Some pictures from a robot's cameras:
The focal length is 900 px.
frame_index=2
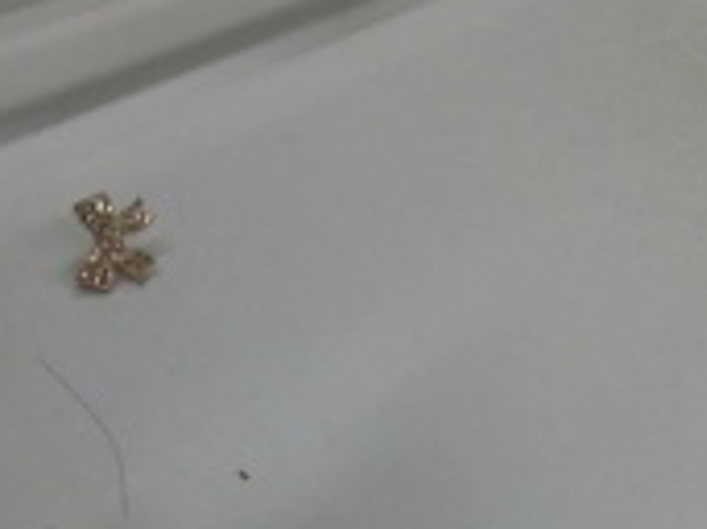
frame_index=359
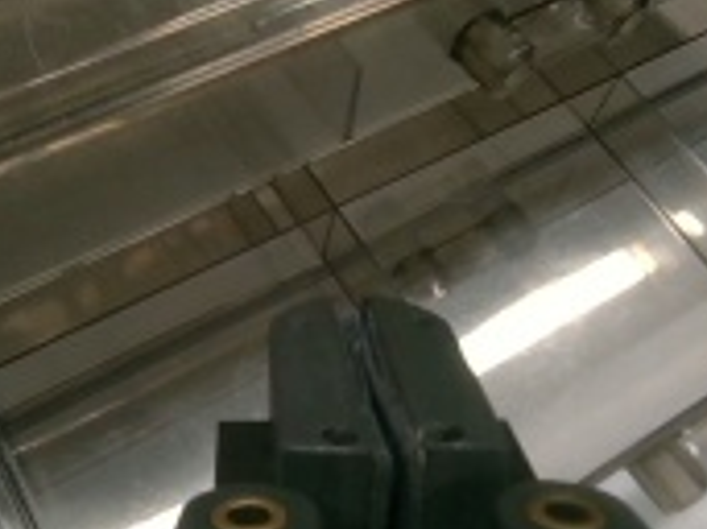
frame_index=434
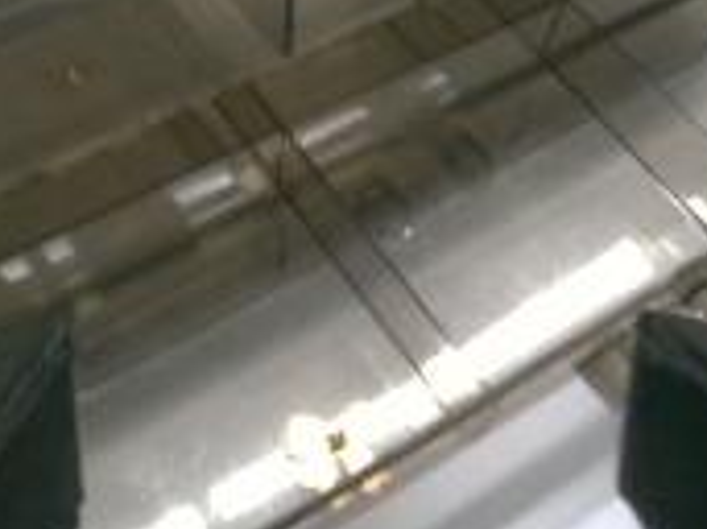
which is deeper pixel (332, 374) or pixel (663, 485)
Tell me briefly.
I'd go with pixel (332, 374).

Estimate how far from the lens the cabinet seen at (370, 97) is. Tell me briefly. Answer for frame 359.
About 14.7 cm.

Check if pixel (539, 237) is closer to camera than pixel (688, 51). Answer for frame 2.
yes

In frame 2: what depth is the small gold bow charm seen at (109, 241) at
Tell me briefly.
Depth: 16.2 cm.

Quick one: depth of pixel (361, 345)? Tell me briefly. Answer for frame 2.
Somewhere near 16.1 cm.

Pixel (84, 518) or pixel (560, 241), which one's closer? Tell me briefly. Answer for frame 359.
Pretty sure it's pixel (84, 518).

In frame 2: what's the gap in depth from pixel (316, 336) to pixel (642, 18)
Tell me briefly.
Pixel (642, 18) sits 9.6 cm further back.

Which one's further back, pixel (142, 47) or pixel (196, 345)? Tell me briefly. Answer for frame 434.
The farther one is pixel (196, 345).

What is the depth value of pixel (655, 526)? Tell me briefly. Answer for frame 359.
20.3 cm or so.

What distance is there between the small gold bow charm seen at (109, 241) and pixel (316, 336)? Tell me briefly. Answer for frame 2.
4.2 cm or so.

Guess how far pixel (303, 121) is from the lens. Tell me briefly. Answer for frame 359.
Close to 14.1 cm.

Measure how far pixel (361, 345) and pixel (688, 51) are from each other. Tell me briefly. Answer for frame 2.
Estimated: 14.1 cm.

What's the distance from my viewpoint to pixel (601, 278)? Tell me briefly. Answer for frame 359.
Close to 23.7 cm.

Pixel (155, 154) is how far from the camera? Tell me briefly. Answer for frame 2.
It's roughly 18.1 cm from the lens.

